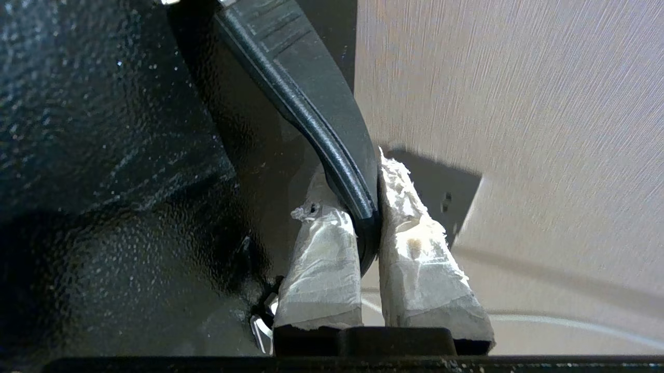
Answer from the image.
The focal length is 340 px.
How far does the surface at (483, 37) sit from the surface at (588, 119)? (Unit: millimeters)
Approx. 95 mm
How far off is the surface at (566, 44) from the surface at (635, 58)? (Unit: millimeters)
Approx. 38 mm
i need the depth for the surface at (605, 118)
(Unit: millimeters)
Approx. 229 mm
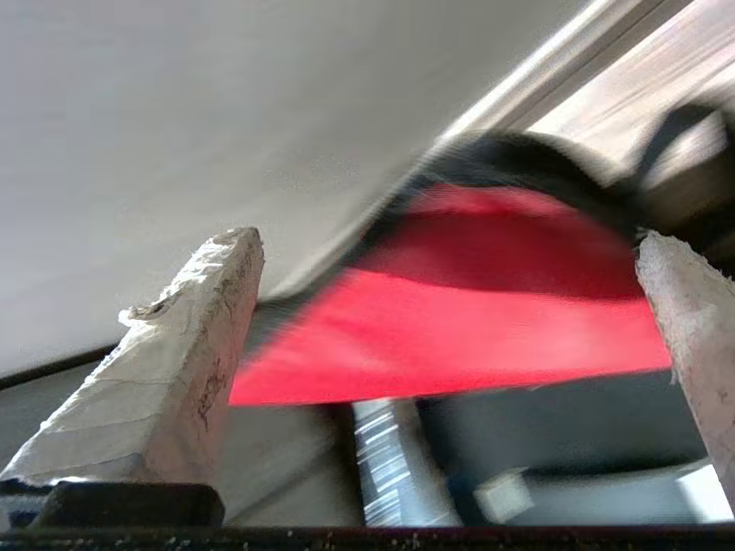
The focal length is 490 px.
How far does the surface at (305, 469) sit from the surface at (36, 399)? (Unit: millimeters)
Approx. 346 mm
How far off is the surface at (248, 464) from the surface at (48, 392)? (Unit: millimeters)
Approx. 254 mm
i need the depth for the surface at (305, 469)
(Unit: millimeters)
Approx. 725 mm
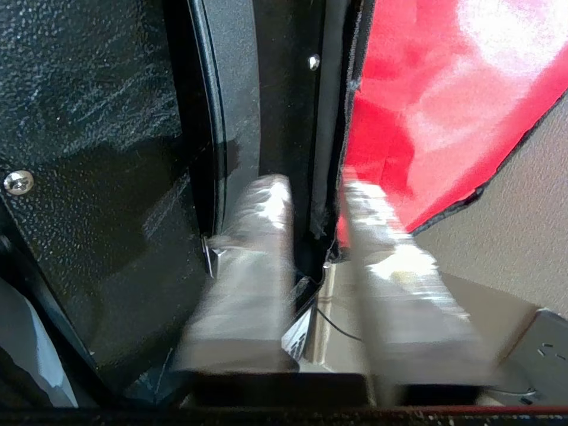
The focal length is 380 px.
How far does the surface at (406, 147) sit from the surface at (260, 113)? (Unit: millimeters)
Approx. 120 mm
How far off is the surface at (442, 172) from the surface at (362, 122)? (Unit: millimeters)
Approx. 77 mm
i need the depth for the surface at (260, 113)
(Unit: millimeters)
Approx. 180 mm
